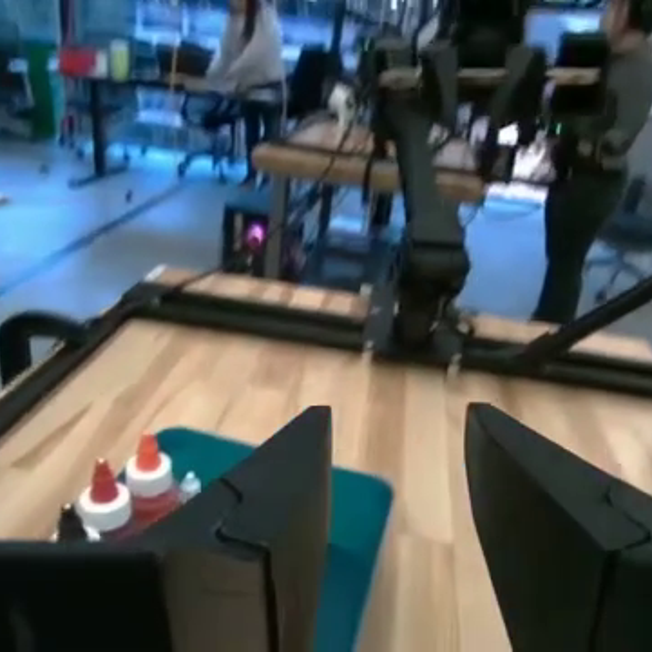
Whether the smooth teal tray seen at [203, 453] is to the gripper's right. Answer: No
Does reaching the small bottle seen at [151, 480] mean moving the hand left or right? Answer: left
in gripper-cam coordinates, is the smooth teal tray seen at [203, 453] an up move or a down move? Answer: down
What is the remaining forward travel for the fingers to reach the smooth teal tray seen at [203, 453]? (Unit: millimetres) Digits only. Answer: 293
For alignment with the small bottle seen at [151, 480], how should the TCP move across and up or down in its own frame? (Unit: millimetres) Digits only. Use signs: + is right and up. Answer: -132, -153
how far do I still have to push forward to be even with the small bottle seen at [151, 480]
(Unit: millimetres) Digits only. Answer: 208
